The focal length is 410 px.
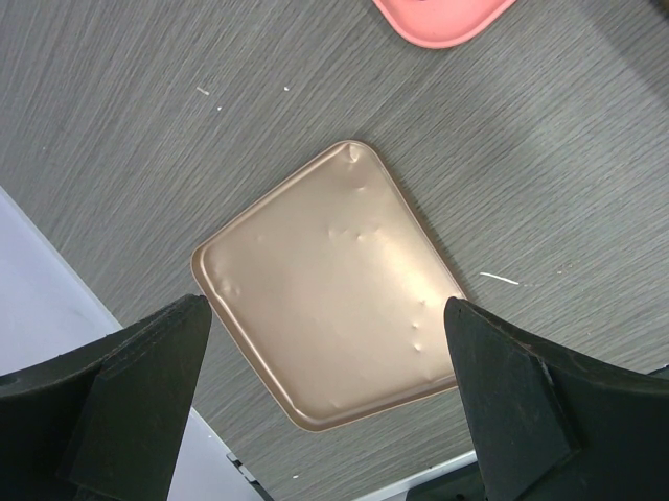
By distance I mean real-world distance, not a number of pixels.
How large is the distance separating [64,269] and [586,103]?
498 mm

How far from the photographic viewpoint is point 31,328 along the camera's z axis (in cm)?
41.3

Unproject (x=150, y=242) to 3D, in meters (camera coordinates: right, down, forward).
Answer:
(-0.163, -0.009, 0.360)

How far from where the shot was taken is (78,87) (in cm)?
33.4

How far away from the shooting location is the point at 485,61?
22.8cm

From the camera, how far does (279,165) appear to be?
0.292 m

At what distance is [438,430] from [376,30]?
0.285 metres

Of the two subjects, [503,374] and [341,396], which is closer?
[503,374]

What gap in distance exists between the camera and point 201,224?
333mm

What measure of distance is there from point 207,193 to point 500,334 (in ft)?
0.884

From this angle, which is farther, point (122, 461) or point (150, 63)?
point (150, 63)

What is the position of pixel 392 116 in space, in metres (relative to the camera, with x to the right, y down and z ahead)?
(0.035, -0.085, 0.255)

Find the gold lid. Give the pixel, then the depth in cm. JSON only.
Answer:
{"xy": [329, 282], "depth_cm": 30.6}

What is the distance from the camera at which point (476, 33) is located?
21.3 cm

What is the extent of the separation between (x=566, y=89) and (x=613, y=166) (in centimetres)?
4.9

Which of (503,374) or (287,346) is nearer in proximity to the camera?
(503,374)

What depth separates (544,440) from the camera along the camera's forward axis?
0.264 feet

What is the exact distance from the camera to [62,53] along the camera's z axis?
330mm
